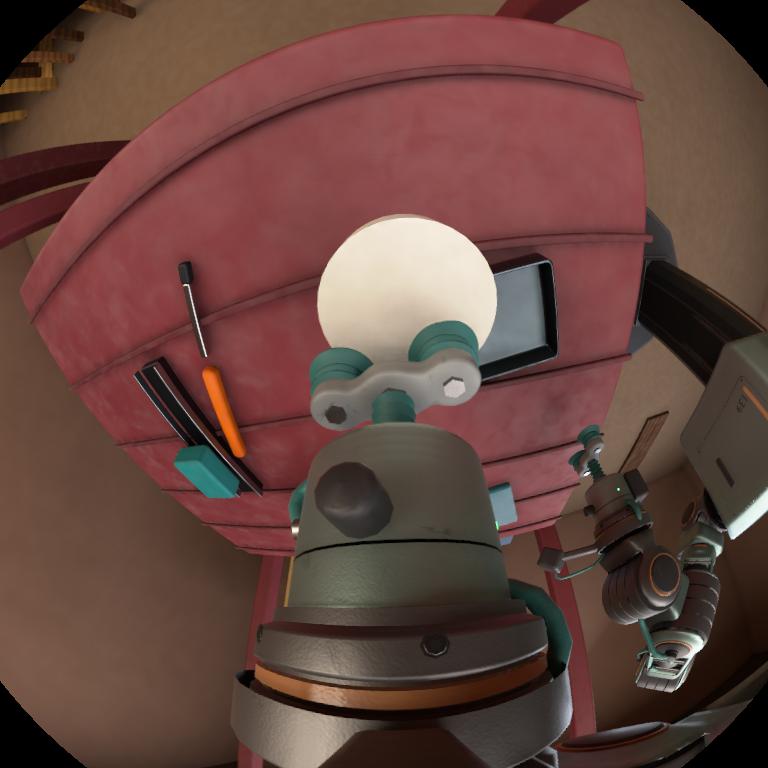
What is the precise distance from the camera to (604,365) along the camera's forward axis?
11.68 inches

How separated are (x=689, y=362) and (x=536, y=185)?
2.460ft

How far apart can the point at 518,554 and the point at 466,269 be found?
2.68m

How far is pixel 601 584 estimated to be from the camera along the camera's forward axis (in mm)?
1530

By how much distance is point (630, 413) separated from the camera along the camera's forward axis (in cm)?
133.8

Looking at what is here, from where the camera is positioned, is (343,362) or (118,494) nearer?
(343,362)

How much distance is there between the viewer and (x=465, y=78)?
5.25 inches

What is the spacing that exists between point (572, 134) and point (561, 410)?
337mm

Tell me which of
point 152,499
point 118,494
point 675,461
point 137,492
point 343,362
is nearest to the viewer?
point 343,362

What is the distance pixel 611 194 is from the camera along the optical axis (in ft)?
0.59

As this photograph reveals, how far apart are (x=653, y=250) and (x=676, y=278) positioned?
14.7cm

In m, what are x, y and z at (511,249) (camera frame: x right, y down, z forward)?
(0.115, -0.122, 0.229)

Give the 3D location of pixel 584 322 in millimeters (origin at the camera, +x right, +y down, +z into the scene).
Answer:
(225, -69, 271)

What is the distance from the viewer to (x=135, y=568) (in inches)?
42.81

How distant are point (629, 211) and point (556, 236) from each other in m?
0.11

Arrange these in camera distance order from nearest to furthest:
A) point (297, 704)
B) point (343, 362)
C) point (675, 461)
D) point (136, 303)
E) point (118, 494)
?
point (297, 704) < point (343, 362) < point (136, 303) < point (118, 494) < point (675, 461)

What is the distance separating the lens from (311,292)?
0.846 ft

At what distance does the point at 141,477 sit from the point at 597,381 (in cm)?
226.3

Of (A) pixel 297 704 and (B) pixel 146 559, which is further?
(B) pixel 146 559

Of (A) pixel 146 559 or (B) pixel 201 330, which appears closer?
(B) pixel 201 330

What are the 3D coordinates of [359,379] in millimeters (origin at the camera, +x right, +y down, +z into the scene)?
(-10, -2, 114)

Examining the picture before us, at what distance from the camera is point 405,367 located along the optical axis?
108 millimetres

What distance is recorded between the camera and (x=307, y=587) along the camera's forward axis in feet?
0.14
